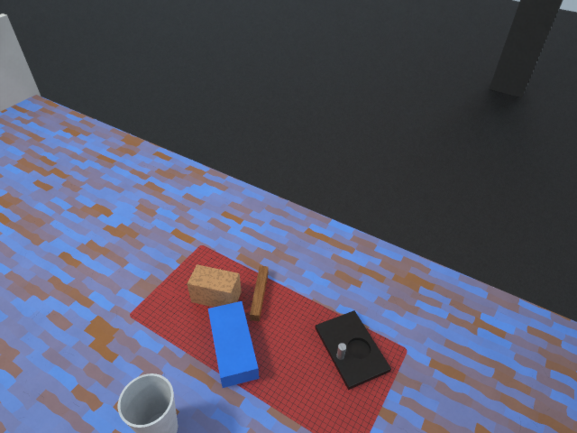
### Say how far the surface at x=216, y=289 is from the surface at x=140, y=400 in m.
0.210

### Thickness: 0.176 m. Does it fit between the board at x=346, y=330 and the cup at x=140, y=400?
Yes.

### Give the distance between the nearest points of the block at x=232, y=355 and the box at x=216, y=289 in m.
0.005

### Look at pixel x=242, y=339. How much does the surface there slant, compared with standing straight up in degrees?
90

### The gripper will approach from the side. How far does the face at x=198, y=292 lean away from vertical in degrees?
0

